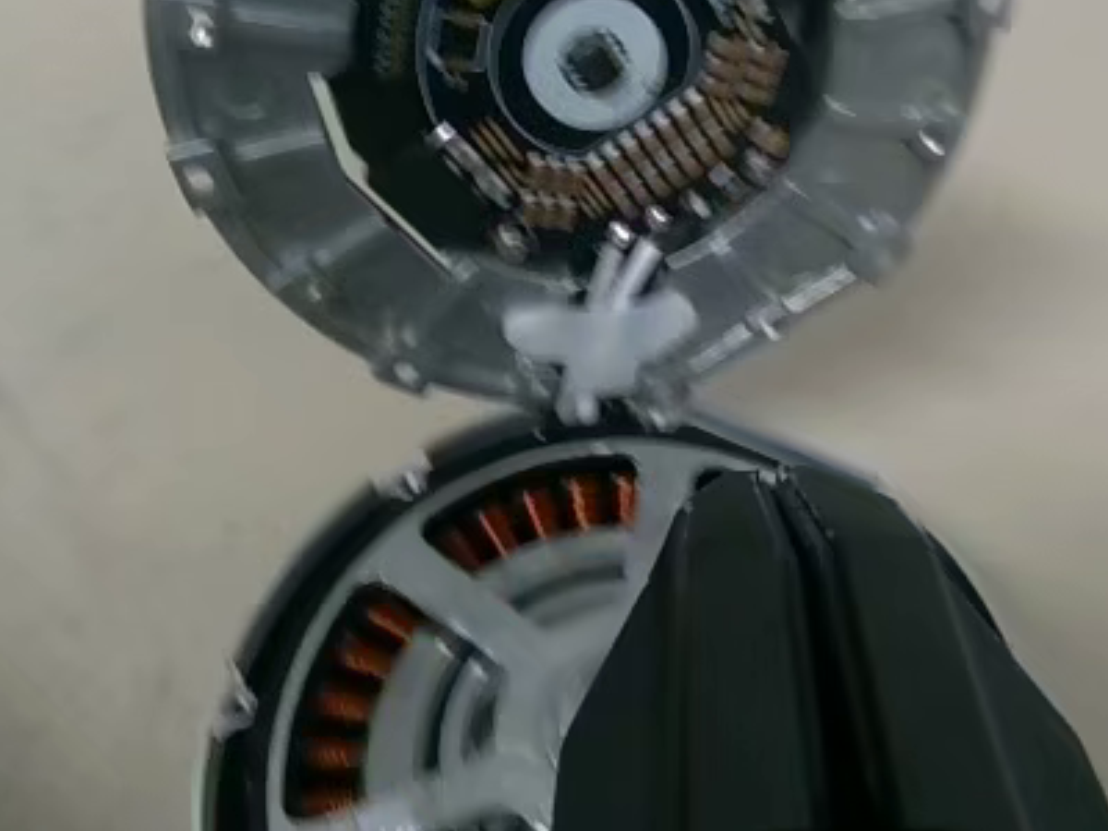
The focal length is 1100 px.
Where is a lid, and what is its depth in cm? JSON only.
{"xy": [566, 34], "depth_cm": 12.4}
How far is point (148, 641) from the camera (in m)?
0.157
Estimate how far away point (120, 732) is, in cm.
15.0
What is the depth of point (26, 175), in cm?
21.7
